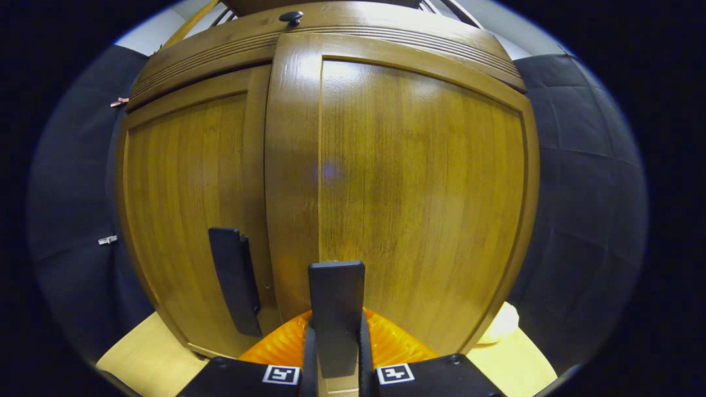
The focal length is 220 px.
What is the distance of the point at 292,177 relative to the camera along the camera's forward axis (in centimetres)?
12.0

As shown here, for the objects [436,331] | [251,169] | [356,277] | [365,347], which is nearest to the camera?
[365,347]

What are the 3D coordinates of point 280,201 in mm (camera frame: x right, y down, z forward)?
(-44, 2, 122)

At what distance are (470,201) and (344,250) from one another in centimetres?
11.5

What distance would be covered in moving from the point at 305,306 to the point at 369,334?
60 millimetres

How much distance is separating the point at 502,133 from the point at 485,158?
42 mm

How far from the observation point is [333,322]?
97 millimetres

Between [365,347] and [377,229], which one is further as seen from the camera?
[377,229]

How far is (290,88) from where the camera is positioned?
0.11 metres

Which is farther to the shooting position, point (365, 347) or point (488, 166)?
point (488, 166)

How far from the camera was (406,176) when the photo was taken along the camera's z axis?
0.480 ft

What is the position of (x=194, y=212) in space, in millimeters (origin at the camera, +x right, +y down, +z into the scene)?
(-139, 11, 146)

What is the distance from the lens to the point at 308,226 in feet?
0.41

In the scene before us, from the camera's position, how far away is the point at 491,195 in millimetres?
162

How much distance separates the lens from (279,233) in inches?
4.86

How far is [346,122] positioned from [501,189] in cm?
15.4

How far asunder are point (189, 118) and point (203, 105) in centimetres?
1.8

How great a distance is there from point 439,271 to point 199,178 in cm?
23.1

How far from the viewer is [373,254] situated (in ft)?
0.51

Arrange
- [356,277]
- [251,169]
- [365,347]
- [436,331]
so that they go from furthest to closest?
1. [436,331]
2. [251,169]
3. [356,277]
4. [365,347]

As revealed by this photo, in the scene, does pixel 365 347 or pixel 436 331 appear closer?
pixel 365 347

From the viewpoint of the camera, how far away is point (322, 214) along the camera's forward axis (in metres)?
0.14

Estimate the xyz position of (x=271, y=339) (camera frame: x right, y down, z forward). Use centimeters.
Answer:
(-4.0, 8.0, 7.7)
